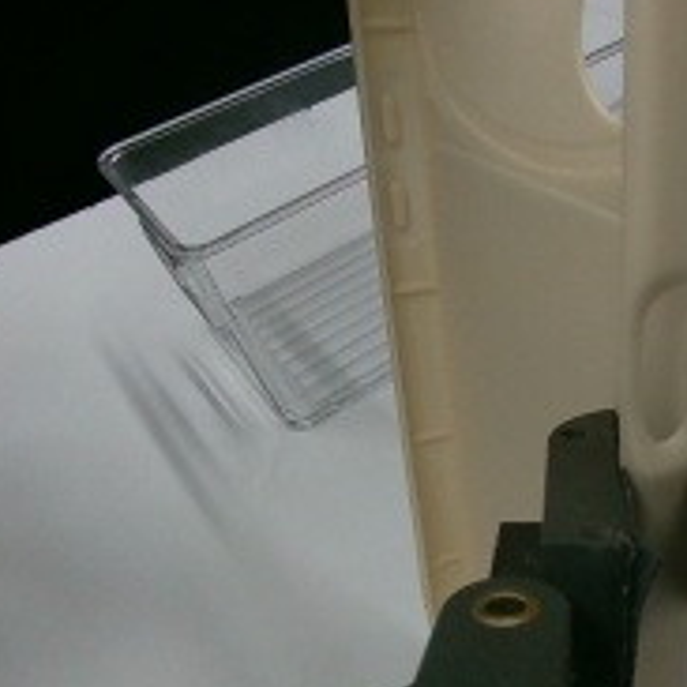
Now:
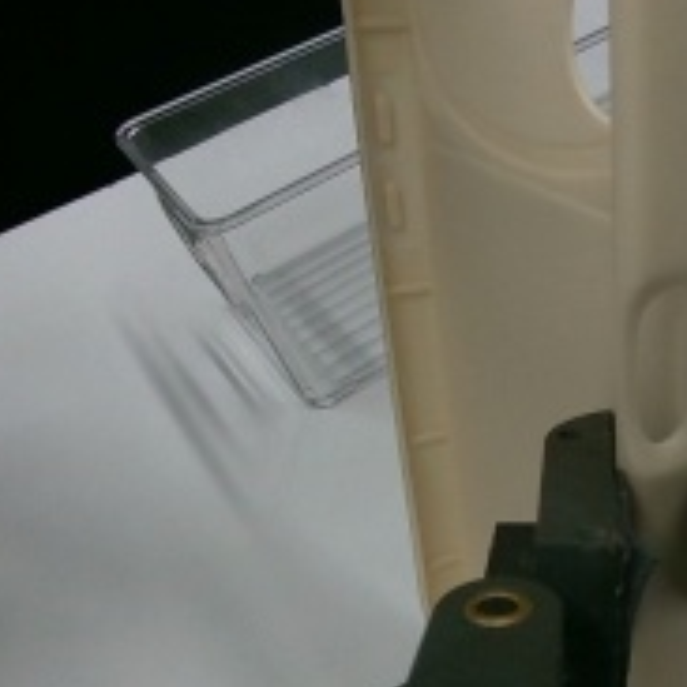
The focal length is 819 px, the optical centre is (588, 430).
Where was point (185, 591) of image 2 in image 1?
[166, 612]
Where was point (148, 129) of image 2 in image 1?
[129, 155]
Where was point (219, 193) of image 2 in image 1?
[200, 218]
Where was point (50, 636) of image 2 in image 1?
[30, 658]
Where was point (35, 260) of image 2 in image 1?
[14, 282]
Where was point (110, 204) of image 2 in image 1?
[89, 227]
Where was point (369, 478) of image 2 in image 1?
[349, 498]
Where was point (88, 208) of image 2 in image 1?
[67, 229]
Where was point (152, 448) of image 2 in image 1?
[132, 470]
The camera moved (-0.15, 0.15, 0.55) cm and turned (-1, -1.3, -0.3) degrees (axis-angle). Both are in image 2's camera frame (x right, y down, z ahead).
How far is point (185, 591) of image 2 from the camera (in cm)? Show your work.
Match in image 1: (166, 612)
Lens distortion: small
Corrected for the turn = (166, 612) rotated by (1, 1.3, 0.3) degrees = (190, 593)
Disparity in x = 190 − 185 = 5 px, too small to triangulate
Depth ≈ 22.7 cm
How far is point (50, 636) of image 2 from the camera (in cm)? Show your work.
Match in image 1: (30, 658)
Lens distortion: small
Corrected for the turn = (30, 658) rotated by (1, 1.3, 0.3) degrees = (58, 637)
Disparity in x = 58 − 50 = 8 px, too small to triangulate
Depth ≈ 22.4 cm
